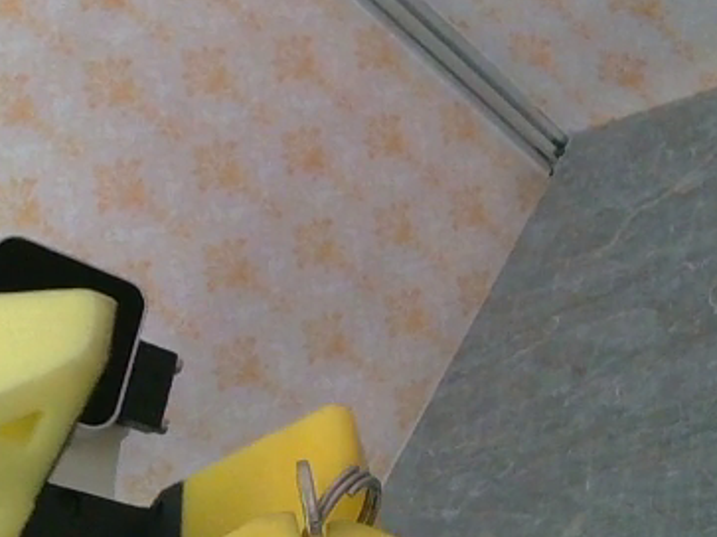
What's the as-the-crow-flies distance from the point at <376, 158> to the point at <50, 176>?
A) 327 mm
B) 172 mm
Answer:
A) 327 mm
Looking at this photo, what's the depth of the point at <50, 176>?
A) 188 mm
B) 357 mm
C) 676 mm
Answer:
C) 676 mm
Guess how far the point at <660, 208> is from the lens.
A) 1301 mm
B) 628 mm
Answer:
B) 628 mm
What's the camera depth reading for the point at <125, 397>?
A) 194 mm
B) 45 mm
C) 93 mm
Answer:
A) 194 mm
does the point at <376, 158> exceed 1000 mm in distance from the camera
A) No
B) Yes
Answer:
A) No
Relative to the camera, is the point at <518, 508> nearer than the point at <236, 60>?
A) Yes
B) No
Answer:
A) Yes
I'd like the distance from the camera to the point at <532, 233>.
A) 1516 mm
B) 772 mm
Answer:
B) 772 mm
